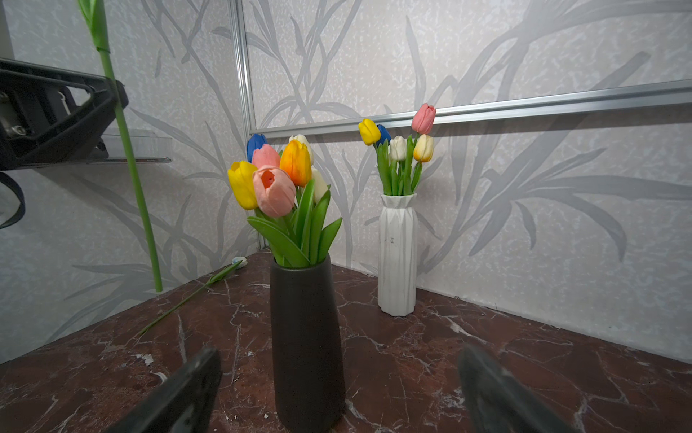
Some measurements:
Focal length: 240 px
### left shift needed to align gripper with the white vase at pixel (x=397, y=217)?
Nope

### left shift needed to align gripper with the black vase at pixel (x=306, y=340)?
Yep

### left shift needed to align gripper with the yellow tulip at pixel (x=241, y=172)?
Yep

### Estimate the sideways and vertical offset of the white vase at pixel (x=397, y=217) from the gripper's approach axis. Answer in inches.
Right by 5 in; down by 5 in

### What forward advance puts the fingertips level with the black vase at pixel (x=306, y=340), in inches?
5 in

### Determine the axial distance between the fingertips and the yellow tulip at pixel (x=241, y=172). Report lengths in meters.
0.16 m

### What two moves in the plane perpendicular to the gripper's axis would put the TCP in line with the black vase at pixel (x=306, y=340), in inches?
Left by 1 in; down by 6 in

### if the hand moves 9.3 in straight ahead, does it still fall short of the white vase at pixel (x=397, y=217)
Yep

